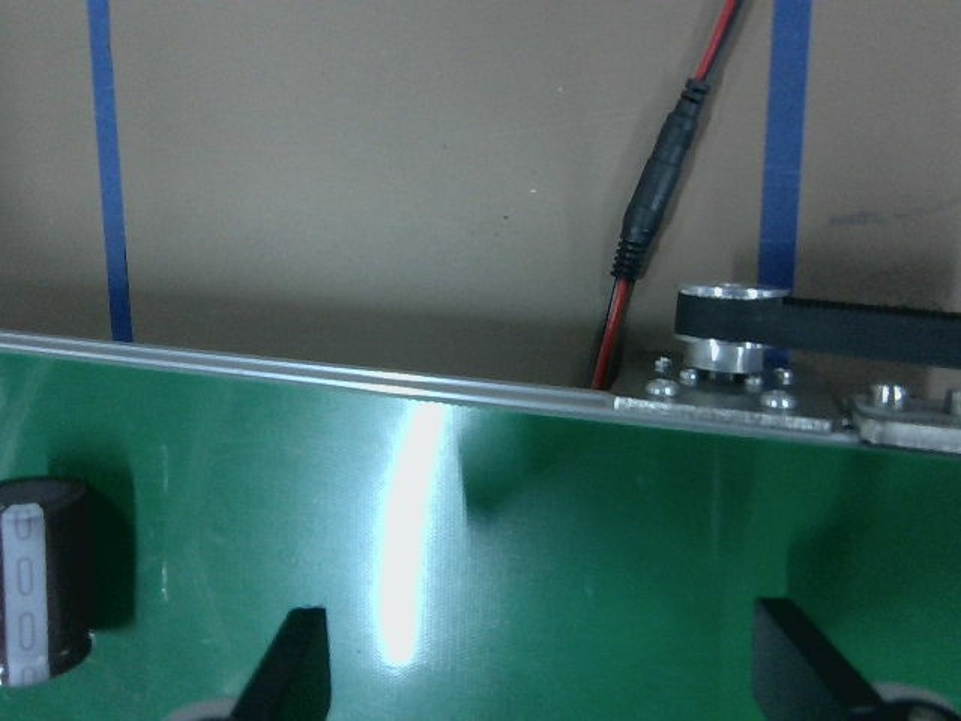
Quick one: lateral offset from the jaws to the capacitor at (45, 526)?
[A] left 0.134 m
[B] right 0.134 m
A
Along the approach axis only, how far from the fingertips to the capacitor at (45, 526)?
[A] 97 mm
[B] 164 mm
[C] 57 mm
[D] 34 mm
D
